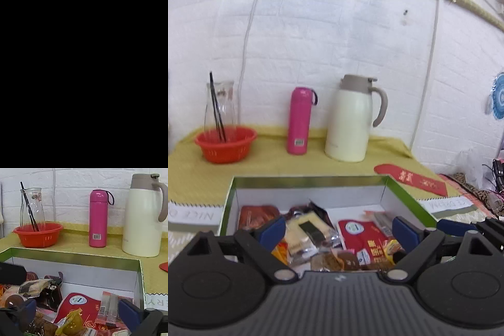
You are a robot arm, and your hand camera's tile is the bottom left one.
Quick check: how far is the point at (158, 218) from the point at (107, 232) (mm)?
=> 190 mm
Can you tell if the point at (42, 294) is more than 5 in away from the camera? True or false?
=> true
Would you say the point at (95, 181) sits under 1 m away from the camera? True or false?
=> true
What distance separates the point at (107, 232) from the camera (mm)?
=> 597 mm
